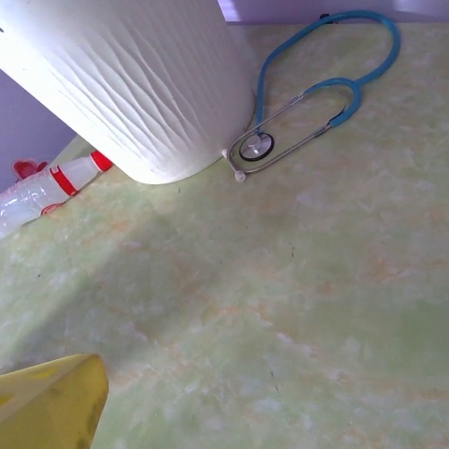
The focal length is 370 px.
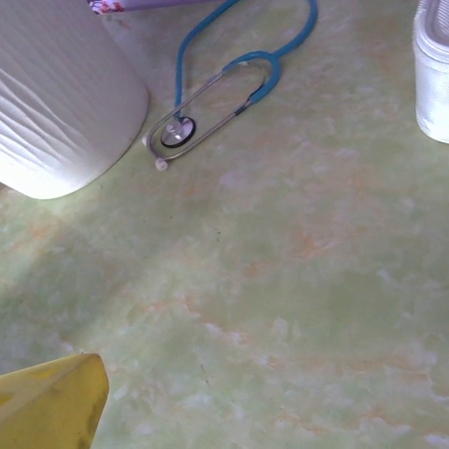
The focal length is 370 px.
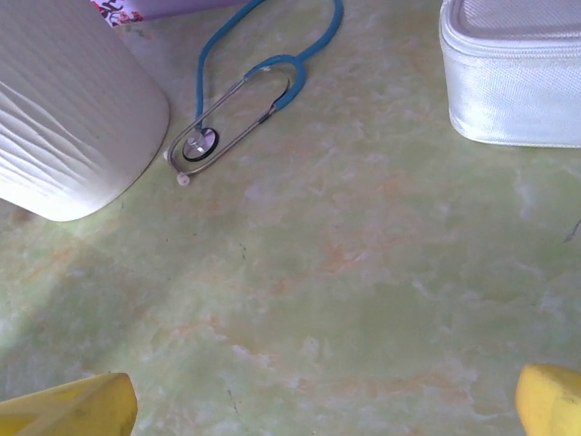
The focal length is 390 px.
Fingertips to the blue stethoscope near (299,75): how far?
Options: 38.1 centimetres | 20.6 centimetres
38.1 centimetres
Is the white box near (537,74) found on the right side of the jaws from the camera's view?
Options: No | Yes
Yes
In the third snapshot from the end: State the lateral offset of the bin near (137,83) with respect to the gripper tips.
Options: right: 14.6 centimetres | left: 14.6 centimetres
left: 14.6 centimetres
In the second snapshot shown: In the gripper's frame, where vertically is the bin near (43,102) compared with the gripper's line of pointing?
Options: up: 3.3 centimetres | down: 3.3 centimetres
up: 3.3 centimetres
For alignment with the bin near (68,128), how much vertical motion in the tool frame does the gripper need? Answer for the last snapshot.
Up: 1.4 centimetres.
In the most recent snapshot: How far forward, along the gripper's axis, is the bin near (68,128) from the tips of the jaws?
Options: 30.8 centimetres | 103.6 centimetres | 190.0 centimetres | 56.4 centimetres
30.8 centimetres
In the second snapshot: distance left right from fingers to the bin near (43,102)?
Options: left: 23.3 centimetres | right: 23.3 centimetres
left: 23.3 centimetres
